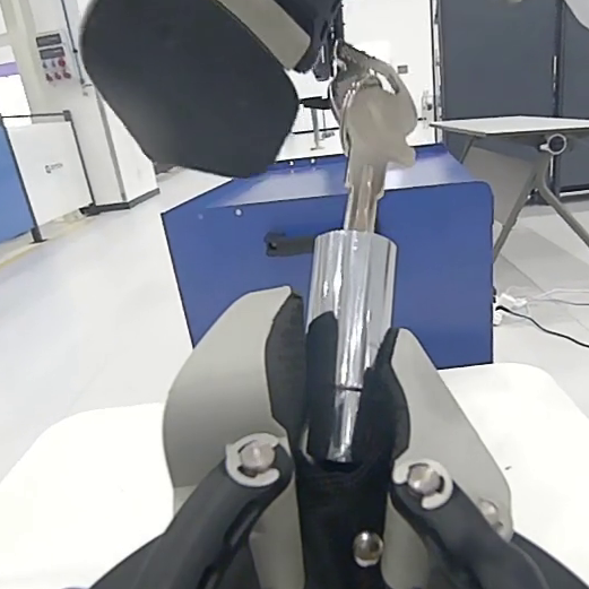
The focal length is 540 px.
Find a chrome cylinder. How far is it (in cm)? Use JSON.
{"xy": [354, 267], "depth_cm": 11.9}
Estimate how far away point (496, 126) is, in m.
2.60
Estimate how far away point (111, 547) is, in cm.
44.0
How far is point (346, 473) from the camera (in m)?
0.11
